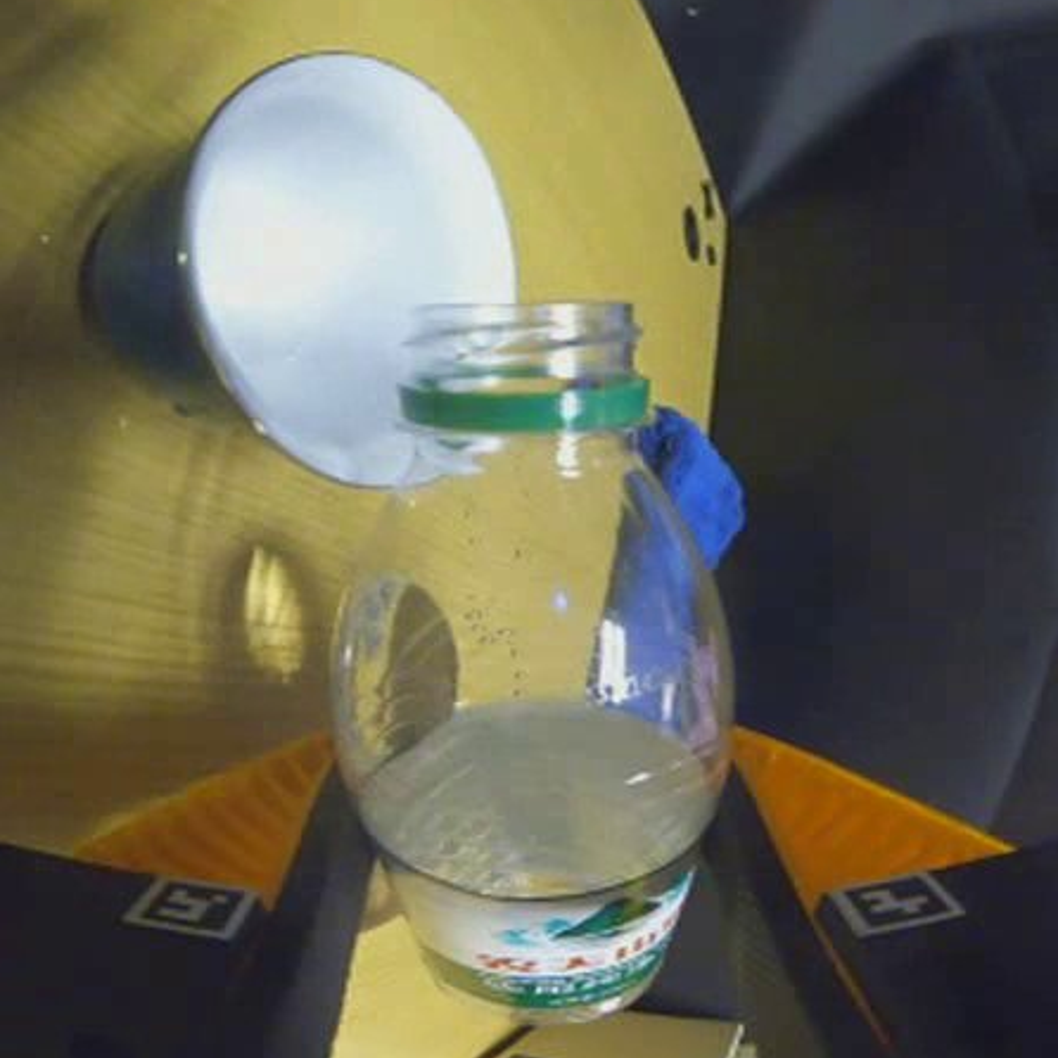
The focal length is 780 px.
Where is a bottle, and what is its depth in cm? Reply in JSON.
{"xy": [534, 634], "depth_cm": 9.9}
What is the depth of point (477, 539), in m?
0.100
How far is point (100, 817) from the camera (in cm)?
11.7
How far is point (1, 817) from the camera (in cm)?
9.9
